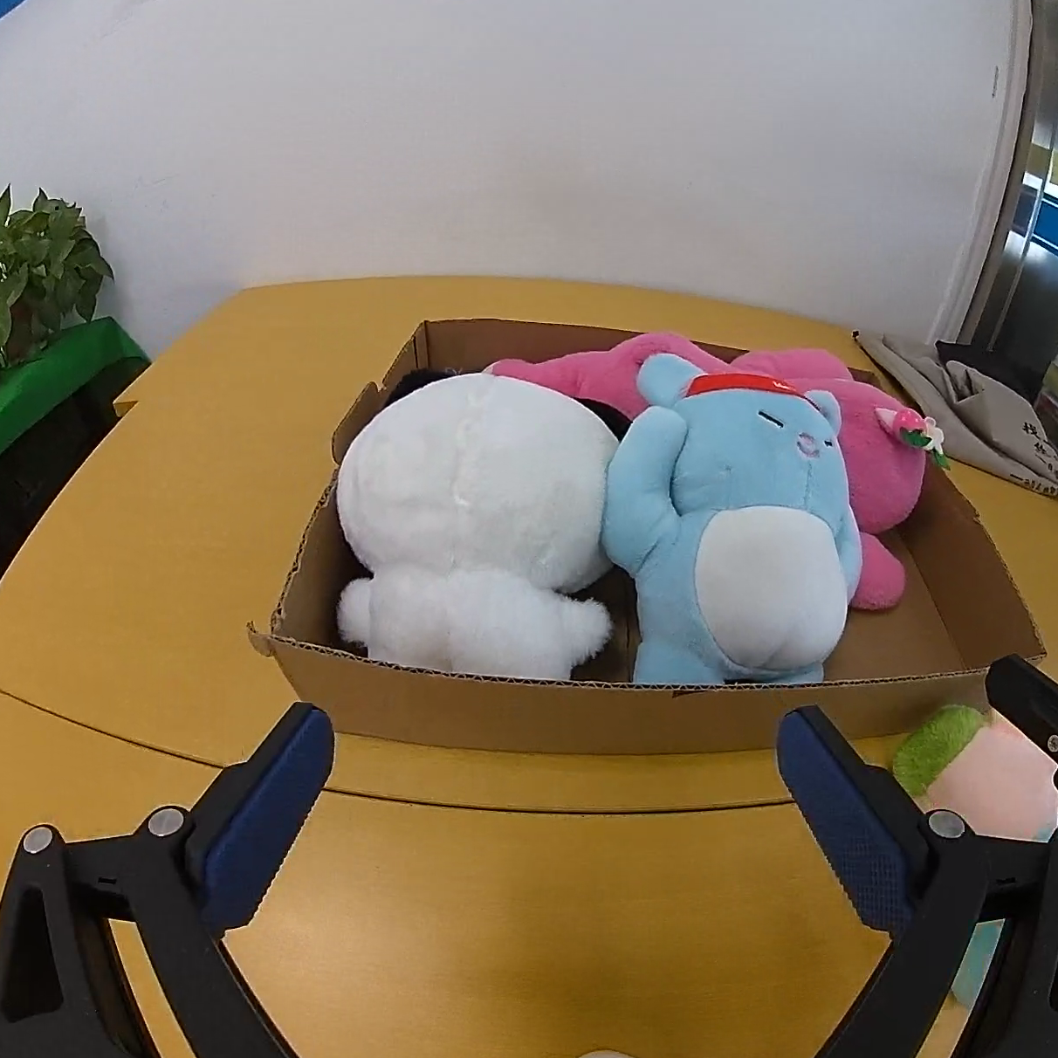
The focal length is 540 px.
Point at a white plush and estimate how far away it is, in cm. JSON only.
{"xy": [468, 517], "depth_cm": 23.5}
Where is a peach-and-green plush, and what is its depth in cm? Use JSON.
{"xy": [974, 770], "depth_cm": 20.0}
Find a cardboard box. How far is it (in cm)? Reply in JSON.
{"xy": [651, 717], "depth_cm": 23.0}
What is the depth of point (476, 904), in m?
0.212
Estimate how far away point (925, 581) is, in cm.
37.5
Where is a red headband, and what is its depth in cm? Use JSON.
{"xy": [742, 384], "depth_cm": 27.0}
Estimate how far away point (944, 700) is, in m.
0.245
